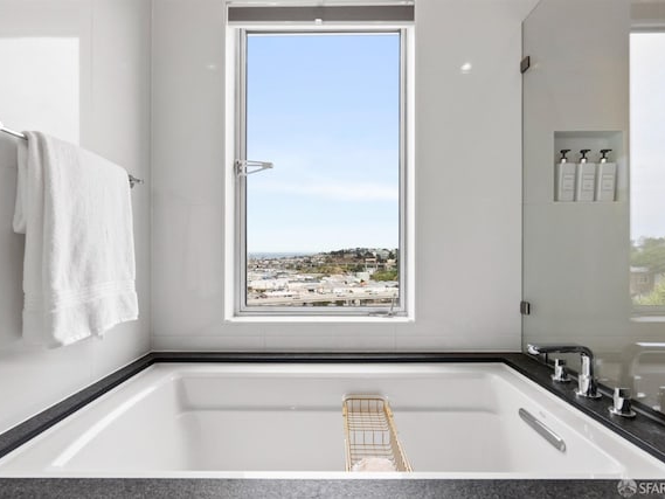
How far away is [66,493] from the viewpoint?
701 mm

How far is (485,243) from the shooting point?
167 cm

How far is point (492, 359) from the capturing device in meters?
1.61

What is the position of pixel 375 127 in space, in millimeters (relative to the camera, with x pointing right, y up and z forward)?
(203, 573, 1849)

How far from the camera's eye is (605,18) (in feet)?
3.96

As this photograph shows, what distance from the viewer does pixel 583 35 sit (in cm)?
131

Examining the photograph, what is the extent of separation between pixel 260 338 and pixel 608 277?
127cm

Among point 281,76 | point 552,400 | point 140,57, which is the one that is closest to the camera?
point 552,400

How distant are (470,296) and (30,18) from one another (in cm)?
172

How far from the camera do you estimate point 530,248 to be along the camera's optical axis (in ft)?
5.34

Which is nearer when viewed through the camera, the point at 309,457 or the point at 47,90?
the point at 47,90

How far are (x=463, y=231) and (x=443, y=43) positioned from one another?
0.80 metres

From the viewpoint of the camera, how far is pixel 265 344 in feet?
5.48

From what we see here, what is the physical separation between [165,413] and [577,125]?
5.69ft

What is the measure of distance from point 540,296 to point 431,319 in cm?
43

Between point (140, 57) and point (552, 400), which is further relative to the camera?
point (140, 57)

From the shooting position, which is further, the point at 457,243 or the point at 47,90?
the point at 457,243

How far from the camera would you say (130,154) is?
1.47m

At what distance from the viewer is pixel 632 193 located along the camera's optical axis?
3.66ft

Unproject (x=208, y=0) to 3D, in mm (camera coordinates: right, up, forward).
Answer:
(-528, 1060, 1652)

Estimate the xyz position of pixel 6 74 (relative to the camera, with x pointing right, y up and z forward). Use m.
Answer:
(-0.77, 0.41, 0.90)

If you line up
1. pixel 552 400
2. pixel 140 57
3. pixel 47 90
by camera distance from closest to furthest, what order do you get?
pixel 47 90 → pixel 552 400 → pixel 140 57

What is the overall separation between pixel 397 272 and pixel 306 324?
1.67ft
